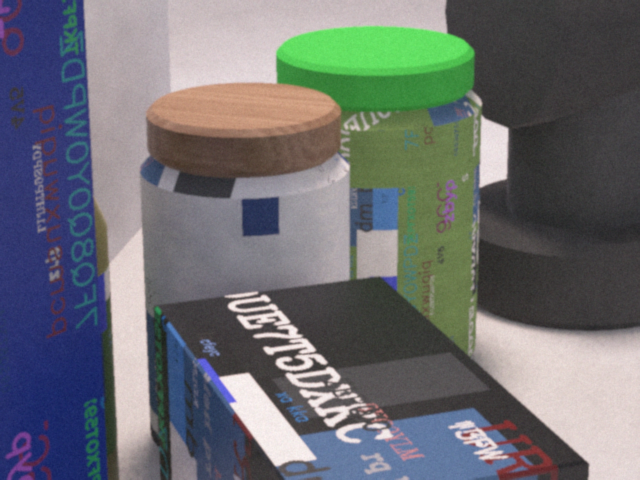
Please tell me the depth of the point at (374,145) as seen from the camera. 0.583 metres.
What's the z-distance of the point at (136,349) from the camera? 0.657 metres.
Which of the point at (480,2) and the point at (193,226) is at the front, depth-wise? The point at (193,226).
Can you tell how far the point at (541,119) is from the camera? 0.656 metres.
